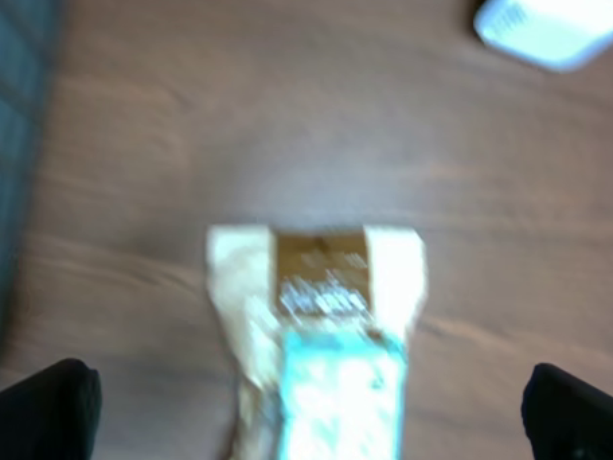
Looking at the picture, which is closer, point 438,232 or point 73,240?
point 73,240

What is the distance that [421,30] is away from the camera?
1.166 feet

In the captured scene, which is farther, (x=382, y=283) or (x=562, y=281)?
(x=562, y=281)

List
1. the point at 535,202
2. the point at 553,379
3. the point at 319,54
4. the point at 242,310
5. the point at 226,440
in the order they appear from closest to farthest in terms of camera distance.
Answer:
the point at 553,379 → the point at 242,310 → the point at 226,440 → the point at 319,54 → the point at 535,202

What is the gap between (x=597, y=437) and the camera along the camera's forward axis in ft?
0.234

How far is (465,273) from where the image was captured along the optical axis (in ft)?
1.150

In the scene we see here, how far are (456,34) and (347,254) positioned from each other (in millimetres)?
210

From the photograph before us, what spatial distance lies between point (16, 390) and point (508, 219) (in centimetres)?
35.9

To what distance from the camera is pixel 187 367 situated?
0.313 meters

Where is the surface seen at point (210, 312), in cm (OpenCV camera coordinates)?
(-7.0, 6.0, 31.7)

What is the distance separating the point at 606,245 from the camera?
372mm

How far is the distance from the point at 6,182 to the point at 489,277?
342 mm

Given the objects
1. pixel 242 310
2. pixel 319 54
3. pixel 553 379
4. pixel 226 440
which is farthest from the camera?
pixel 319 54

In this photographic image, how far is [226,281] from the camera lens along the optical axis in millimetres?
297

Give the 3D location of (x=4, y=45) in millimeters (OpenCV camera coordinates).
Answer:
(-151, -92, 215)

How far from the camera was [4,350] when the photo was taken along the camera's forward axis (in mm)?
294

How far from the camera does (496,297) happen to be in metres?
0.354

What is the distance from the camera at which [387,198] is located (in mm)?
343

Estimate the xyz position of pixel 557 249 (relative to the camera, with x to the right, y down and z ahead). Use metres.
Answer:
(0.209, 0.016, 0.365)

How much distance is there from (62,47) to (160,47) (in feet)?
0.225

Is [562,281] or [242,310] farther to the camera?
[562,281]

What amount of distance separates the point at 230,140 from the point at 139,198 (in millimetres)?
79

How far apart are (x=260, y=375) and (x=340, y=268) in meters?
0.089
